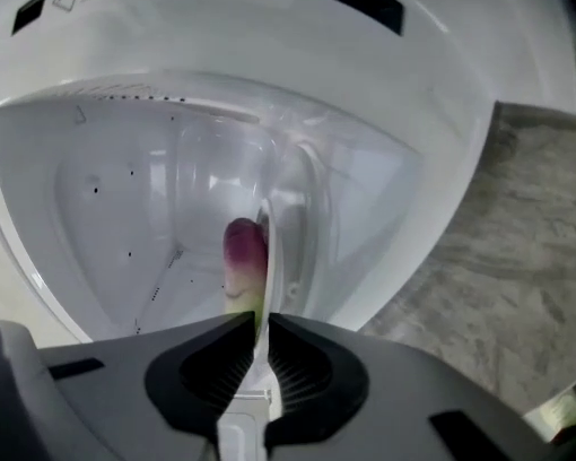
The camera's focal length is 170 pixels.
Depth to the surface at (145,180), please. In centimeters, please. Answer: 17.6 centimeters
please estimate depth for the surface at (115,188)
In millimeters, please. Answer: 125 millimeters
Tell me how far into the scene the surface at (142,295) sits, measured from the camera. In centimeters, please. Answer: 19.5 centimeters
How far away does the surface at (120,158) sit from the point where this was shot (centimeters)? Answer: 12.1 centimeters
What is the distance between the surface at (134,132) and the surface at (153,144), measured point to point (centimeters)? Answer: 4.2 centimeters
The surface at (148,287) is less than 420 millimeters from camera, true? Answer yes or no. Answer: Yes
